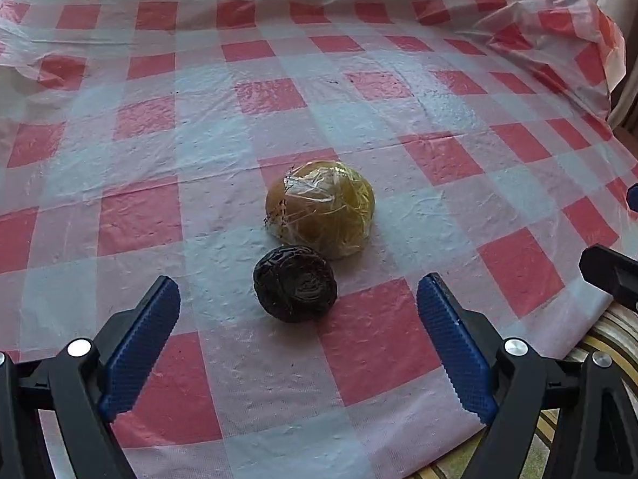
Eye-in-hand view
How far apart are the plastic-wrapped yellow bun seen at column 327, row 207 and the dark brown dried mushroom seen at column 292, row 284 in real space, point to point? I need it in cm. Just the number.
4.4
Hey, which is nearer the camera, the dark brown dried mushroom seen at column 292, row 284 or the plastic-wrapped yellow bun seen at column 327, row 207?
dark brown dried mushroom
